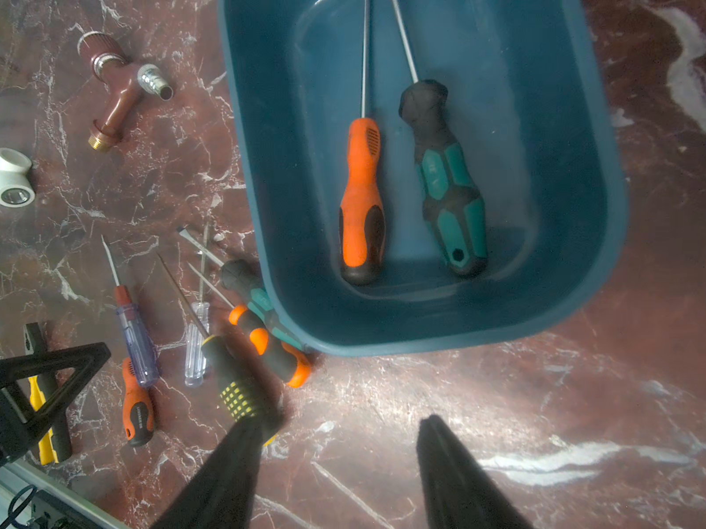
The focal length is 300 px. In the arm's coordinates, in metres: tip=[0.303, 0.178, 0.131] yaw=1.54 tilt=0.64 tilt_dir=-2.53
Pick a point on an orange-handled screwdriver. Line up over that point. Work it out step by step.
Orange-handled screwdriver: pixel (360, 215)
Where the gripper would land: (411, 346)
Gap right in the picture ≈ -0.024 m
Gap up in the picture ≈ 0.080 m
Picture right, in the arm's axes = (cos(yaw), sin(yaw)) = (cos(1.54), sin(1.54)) = (0.031, 1.000)
Picture up, in the arm's axes = (-sin(yaw), cos(yaw)) = (-1.000, 0.031)
Move = gap right × picture right + gap up × picture up = -0.024 × (0.031, 1.000) + 0.080 × (-1.000, 0.031) = (-0.081, -0.022) m
Goal = tip + move = (0.303, 0.178) + (-0.081, -0.022) = (0.222, 0.156) m
Distance to move = √((-0.081)² + (-0.022)²) = 0.084 m
Lined up already (within 0.02 m)? 0.084 ≥ 0.02, so no
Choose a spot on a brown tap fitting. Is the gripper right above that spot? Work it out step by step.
Brown tap fitting: pixel (128, 80)
Where the gripper would land: (411, 346)
Gap right in the picture ≈ -0.272 m
Gap up in the picture ≈ 0.224 m
Picture right, in the arm's axes = (cos(yaw), sin(yaw)) = (cos(1.54), sin(1.54)) = (0.031, 1.000)
Picture up, in the arm's axes = (-sin(yaw), cos(yaw)) = (-1.000, 0.031)
Move = gap right × picture right + gap up × picture up = -0.272 × (0.031, 1.000) + 0.224 × (-1.000, 0.031) = (-0.232, -0.265) m
Goal = tip + move = (0.303, 0.178) + (-0.232, -0.265) = (0.071, -0.087) m
Distance to move = √((-0.232)² + (-0.265)²) = 0.352 m
Lined up (within 0.02 m)? 0.352 ≥ 0.02, so no
